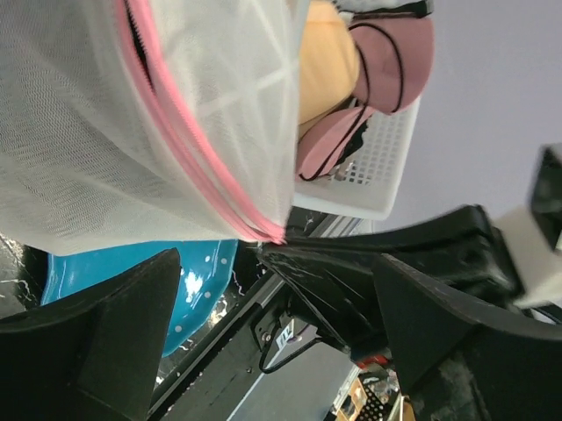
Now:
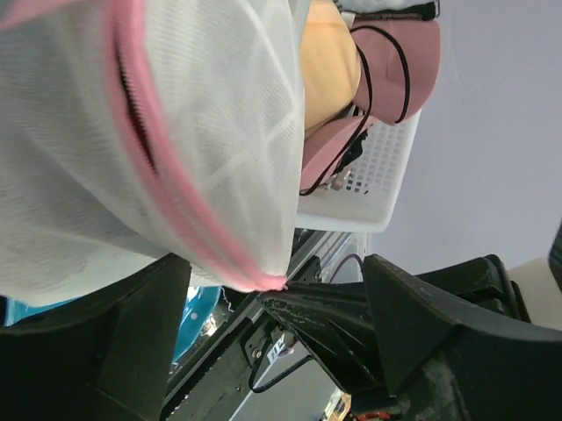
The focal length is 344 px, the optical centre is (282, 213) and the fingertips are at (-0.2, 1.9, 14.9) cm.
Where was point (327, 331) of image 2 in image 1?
[325, 283]
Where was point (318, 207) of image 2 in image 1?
[322, 194]
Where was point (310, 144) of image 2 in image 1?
[312, 134]
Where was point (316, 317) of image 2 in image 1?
[314, 269]
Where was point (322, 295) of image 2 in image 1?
[319, 246]
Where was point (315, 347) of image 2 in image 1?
[315, 303]
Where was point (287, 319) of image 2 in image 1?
[286, 273]
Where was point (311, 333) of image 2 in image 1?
[310, 287]
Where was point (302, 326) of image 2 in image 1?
[301, 280]
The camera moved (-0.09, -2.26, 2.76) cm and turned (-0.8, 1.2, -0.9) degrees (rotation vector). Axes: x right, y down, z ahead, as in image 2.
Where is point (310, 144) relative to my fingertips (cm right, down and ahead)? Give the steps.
Same point in image 1: (312, 134)
Lens distortion: small
Corrected for the turn = (312, 134) rotated by (0.8, -1.2, 0.9) degrees = (306, 129)
Disparity in y = 129 - 144 = -15 px
Pixels from centre = 129 - 213 = -84 px
Depth = (focal length × move down - pixels from centre × move ahead) / disparity = (344 × (-2.26) - (-84) × 2.76) / (-15) = (-777.44 - (-231.84)) / (-15) = -545.6 / (-15) = 36.4 cm
Right of the camera = (x - centre x) × depth / focal length = (310 - 282) × 36.4 / 344 = 3.0 cm
Down from the camera = (y - centre y) × depth / focal length = (144 - 213) × 36.4 / 344 = -7.3 cm
From the fingertips = (right, down, depth) - fingertips = (3.0, -7.3, 36.4) - (-0.2, 1.9, 14.9) = (3.2, -9.2, 21.5) cm
Would the fingertips close on that exact spot? no
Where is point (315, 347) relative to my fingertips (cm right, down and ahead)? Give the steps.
Same point in image 1: (315, 303)
Lens distortion: small
Corrected for the turn = (315, 303) rotated by (0.8, -1.2, 0.9) degrees = (306, 298)
Disparity in y = 298 - 347 = -49 px
Pixels from centre = 298 - 213 = 85 px
Depth = (focal length × move down - pixels from centre × move ahead) / disparity = (344 × (-2.26) - 85 × 2.76) / (-49) = (-777.44 - 234.6) / (-49) = -1012.04 / (-49) = 20.7 cm
Right of the camera = (x - centre x) × depth / focal length = (315 - 282) × 20.7 / 344 = 2.0 cm
Down from the camera = (y - centre y) × depth / focal length = (347 - 213) × 20.7 / 344 = 8.1 cm
From the fingertips = (right, down, depth) - fingertips = (2.0, 8.1, 20.7) - (-0.2, 1.9, 14.9) = (2.2, 6.2, 5.8) cm
Would the fingertips close on that exact spot? no
